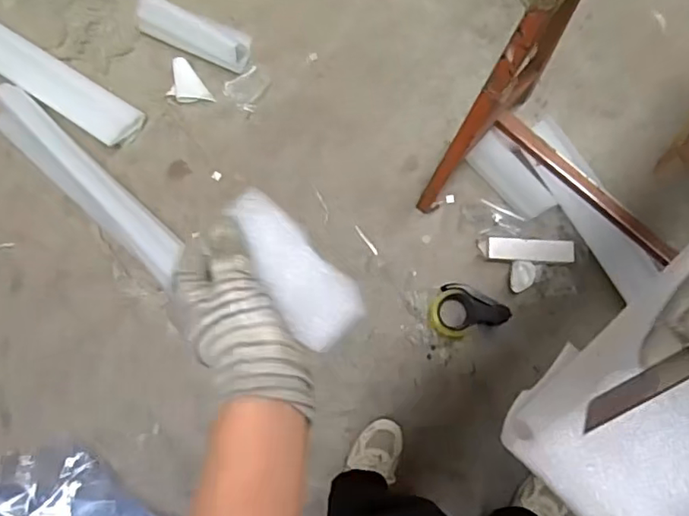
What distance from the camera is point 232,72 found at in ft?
4.630

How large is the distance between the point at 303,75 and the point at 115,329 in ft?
2.314

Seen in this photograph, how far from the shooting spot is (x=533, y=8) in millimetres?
753

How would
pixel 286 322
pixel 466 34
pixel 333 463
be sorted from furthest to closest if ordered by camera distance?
pixel 466 34 > pixel 333 463 > pixel 286 322

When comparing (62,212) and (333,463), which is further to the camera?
(62,212)

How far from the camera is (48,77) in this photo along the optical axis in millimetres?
1369

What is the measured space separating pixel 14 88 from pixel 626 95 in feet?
4.552

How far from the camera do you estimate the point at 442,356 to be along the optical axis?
1.277 m

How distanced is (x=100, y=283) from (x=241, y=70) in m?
0.589

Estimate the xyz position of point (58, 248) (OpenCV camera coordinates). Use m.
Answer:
(-0.637, -0.021, 1.340)

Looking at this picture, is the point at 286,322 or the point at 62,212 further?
the point at 62,212

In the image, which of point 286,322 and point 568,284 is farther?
point 568,284

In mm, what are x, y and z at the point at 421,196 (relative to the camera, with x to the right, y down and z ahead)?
(174, -136, 1309)

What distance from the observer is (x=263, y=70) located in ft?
4.596

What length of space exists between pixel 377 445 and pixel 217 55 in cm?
94.5

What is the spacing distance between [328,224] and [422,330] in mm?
313

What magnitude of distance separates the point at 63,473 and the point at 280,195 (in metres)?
0.722

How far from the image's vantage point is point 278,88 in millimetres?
1378

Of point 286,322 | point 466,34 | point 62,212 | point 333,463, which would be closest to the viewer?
point 286,322

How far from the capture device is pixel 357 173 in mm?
1334

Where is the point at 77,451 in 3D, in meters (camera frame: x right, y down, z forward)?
(-0.536, 0.390, 1.207)

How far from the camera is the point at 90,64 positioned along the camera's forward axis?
4.665 ft

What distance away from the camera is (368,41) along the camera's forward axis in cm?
152.3
